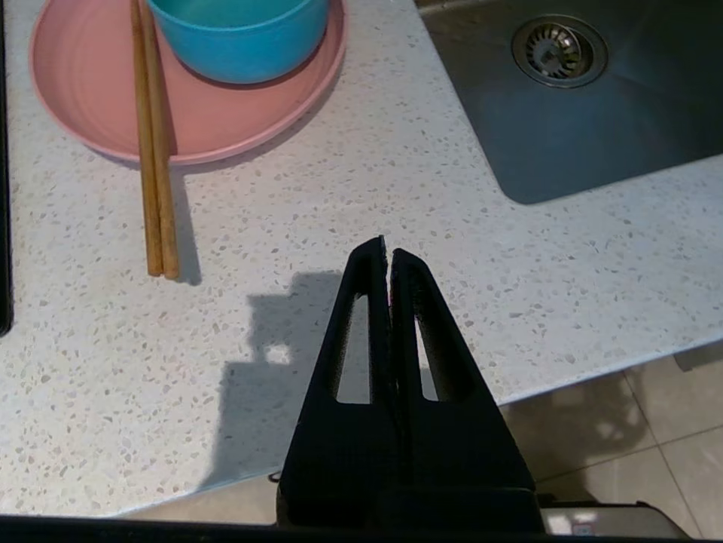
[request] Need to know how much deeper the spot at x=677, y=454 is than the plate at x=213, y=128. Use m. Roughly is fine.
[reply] It's 0.69 meters deeper.
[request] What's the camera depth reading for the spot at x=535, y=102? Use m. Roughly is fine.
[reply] 0.59 meters from the camera.
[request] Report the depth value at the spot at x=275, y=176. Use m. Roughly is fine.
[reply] I'd say 0.30 meters.
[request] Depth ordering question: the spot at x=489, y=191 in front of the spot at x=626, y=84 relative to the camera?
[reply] yes
